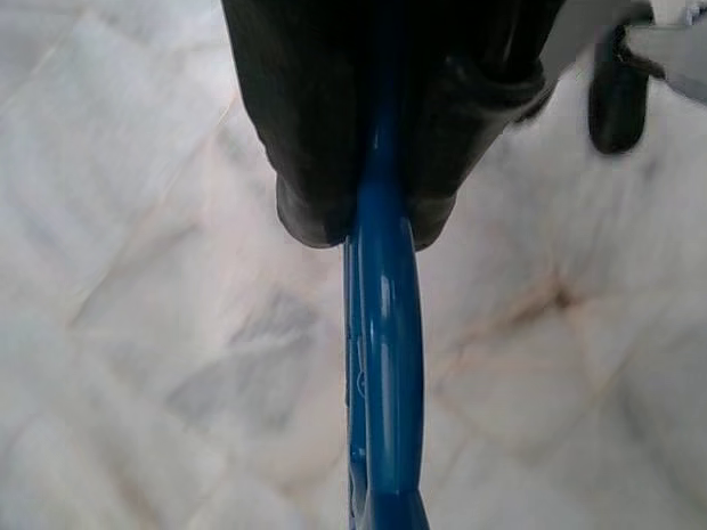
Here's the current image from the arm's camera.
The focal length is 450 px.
Operator: Is point [471, 136] further back in the scene than point [266, 279]? Return a boolean.
Robot: False
Operator: Compute the norm of the vector from point [73, 230] to point [318, 389]. A rough figure will do. Don't use digits.
Robot: Forty-one centimetres.
Operator: Is point [216, 120] in excess of 30 centimetres from the lens? Return a boolean.
Robot: True
Operator: What's the depth to point [103, 268]? A rough figure will do. Don't use digits.
Robot: Sixty-four centimetres.
Operator: Need depth of point [186, 39] from the camera. A rough figure will do. Don't use digits.
Robot: Sixty-two centimetres.
Operator: I need the actual distance from point [471, 136] to point [186, 39], not the on-screen one. A rough figure will do. Don't use digits.
Robot: Sixty-seven centimetres.
Operator: Estimate the real-world distance between point [103, 268] and point [266, 279]. A rough figure will do. Don't use digits.
Robot: Twenty-three centimetres.
Operator: What depth would a depth sensor at the camera report for point [318, 389]? A rough figure will do. Don't use digits.
Robot: Sixty-three centimetres.
